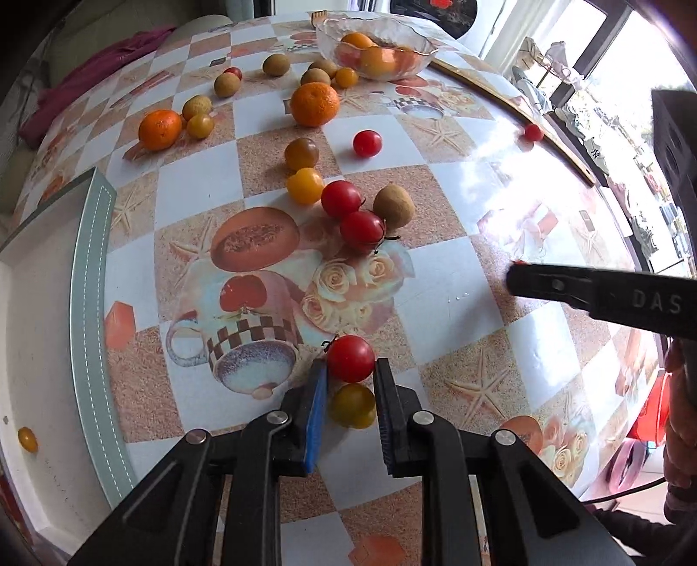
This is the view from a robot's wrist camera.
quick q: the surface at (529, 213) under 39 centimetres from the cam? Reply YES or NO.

YES.

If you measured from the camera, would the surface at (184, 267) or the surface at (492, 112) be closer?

The surface at (184, 267).

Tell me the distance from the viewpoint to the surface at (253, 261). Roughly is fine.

About 14 centimetres.

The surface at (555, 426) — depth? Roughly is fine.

About 13 centimetres.

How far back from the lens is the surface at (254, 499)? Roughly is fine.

About 4 centimetres.

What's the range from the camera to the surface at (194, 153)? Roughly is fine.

About 16 centimetres.

